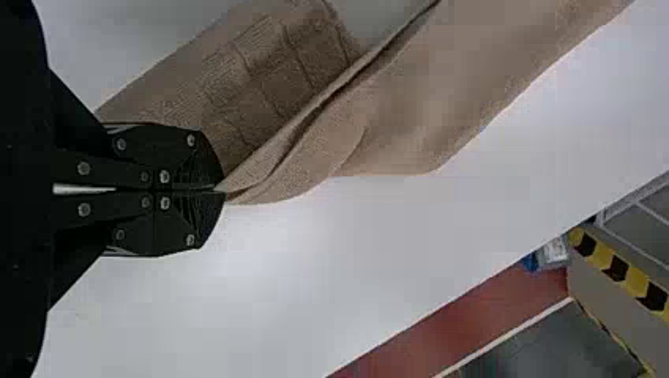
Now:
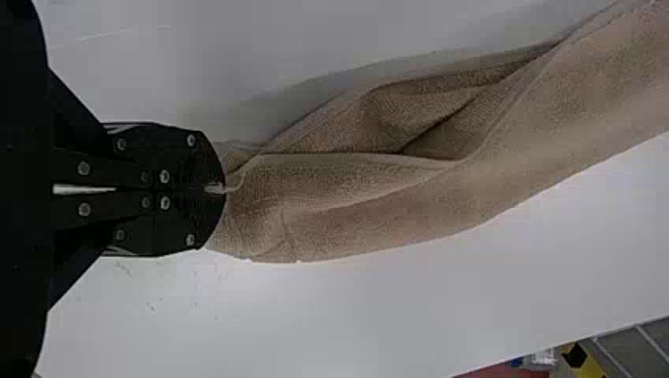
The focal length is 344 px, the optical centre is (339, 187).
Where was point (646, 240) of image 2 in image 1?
[599, 124]
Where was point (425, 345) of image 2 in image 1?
[419, 278]
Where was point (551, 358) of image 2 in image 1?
[564, 254]
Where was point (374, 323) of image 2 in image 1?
[365, 271]
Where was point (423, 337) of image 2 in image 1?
[415, 271]
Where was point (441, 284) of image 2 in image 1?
[415, 219]
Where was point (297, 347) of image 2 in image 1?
[301, 311]
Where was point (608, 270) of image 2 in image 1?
[571, 162]
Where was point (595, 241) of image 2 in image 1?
[551, 139]
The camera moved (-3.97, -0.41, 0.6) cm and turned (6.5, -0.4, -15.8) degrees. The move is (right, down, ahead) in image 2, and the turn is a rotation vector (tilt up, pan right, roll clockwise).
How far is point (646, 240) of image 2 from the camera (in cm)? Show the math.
Match in image 1: (599, 124)
Lens distortion: small
Without the rotation = (599, 124) rotated by (-6.5, 0.4, 15.8) degrees = (604, 236)
Shift in x = 604 - 646 = -42 px
Pixels from centre = 604 - 339 = 265 px
Depth = (focal length * move right - pixels from centre * move ahead) / shift = (344 * (-3.97) - 265 * 0.6) / (-42) = (-1365.68 - 159) / (-42) = -1524.68 / (-42) = 36.3 cm
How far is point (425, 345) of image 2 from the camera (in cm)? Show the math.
Match in image 1: (419, 278)
Lens distortion: small
Without the rotation = (419, 278) rotated by (-6.5, 0.4, 15.8) degrees = (390, 341)
Shift in x = 390 - 425 = -35 px
Pixels from centre = 390 - 339 = 51 px
Depth = (focal length * move right - pixels from centre * move ahead) / shift = (344 * (-3.97) - 51 * 0.6) / (-35) = (-1365.68 - 30.6) / (-35) = -1396.28 / (-35) = 39.9 cm
